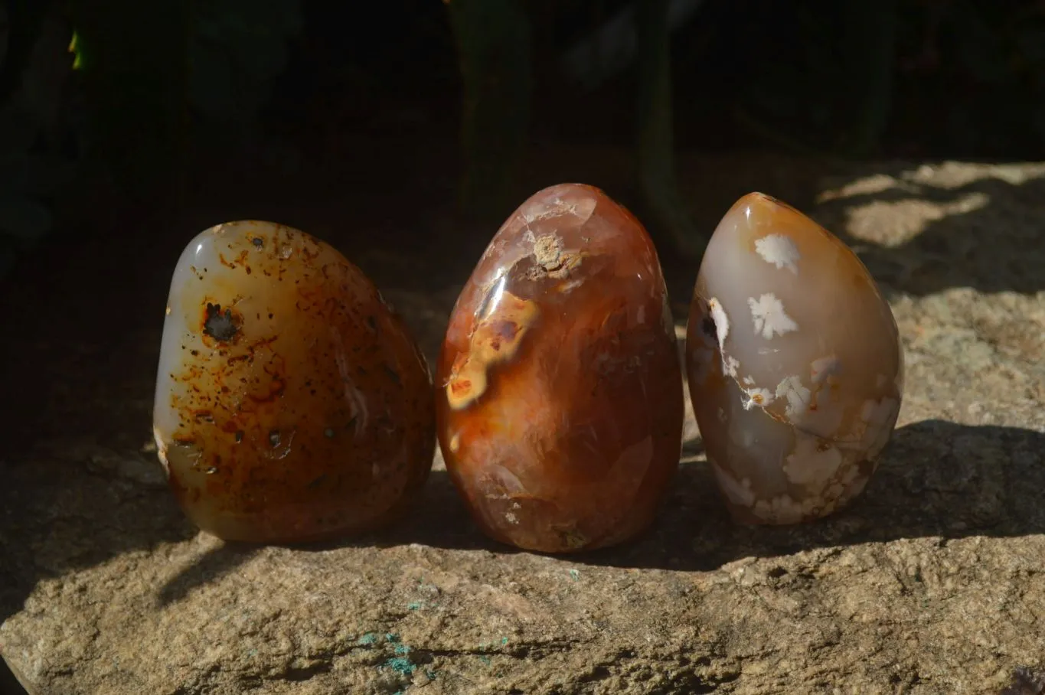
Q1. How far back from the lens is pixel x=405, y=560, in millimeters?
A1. approximately 423 millimeters

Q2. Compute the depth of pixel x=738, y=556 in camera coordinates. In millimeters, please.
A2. approximately 424 millimeters

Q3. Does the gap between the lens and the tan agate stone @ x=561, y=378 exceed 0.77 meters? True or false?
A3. false

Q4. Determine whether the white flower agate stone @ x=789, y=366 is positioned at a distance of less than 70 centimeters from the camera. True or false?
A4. true

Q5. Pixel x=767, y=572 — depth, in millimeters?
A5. approximately 417 millimeters

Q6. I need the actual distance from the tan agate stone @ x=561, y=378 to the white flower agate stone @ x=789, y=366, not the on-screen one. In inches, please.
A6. approximately 1.9 inches

